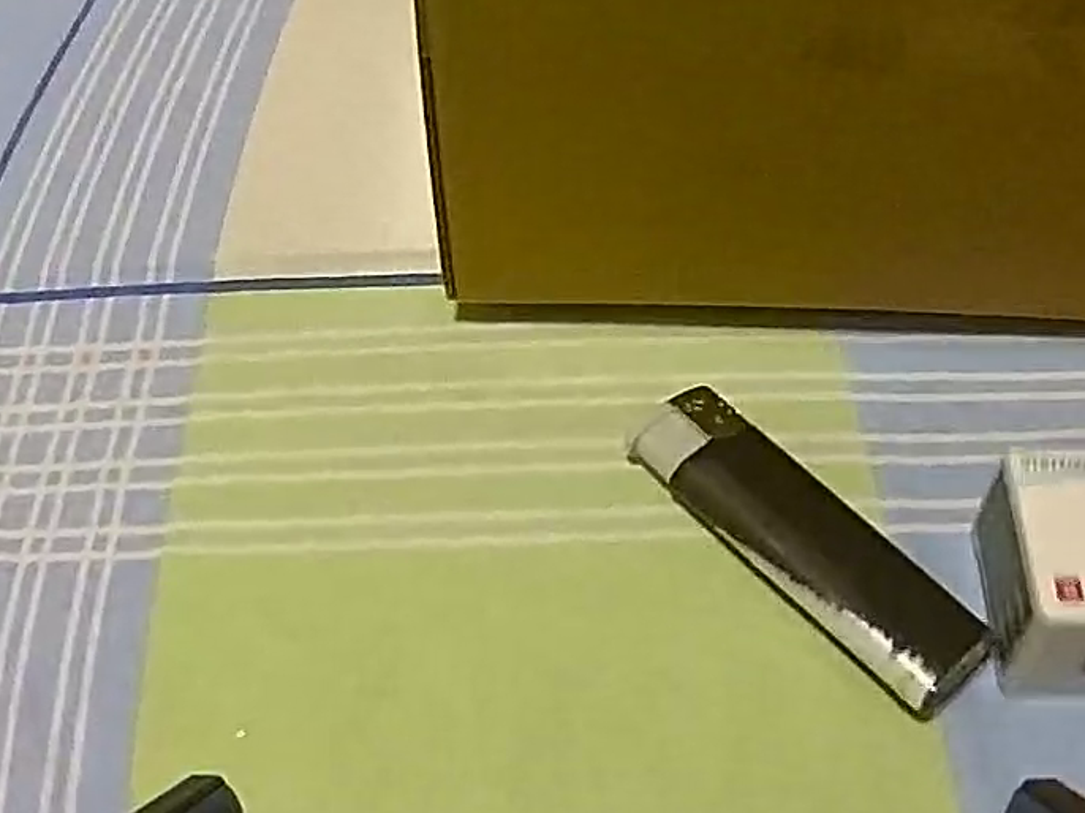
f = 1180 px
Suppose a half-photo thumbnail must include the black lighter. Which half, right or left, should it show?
Right.
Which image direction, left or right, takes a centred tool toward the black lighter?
Right.
